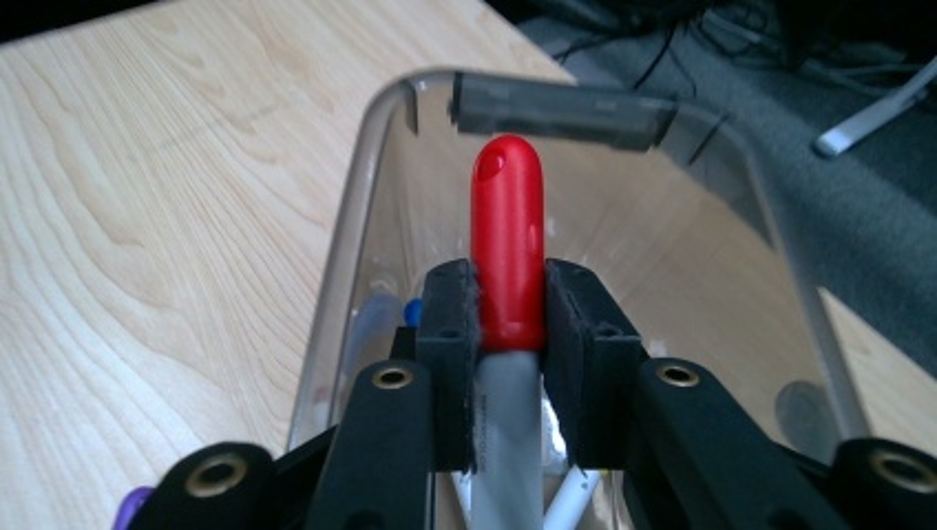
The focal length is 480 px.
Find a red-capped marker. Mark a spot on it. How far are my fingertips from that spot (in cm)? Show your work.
Where the fingertips would meet: at (505, 293), depth ≈ 11.2 cm
Red-capped marker: at (509, 175), depth ≈ 11.0 cm
Ahead = object depth − fingertip depth = 11.0 − 11.2 = -0.2 cm
Right of the fingertips ≈ 0.1 cm
Down from the fingertips ≈ -2.7 cm
Distance = √(ahead² + right² + down²) = √((-0.2)² + 0.1² + (-2.7)²) = 2.7 cm
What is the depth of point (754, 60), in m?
1.515
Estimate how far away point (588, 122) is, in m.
0.214
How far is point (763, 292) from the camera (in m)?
0.180
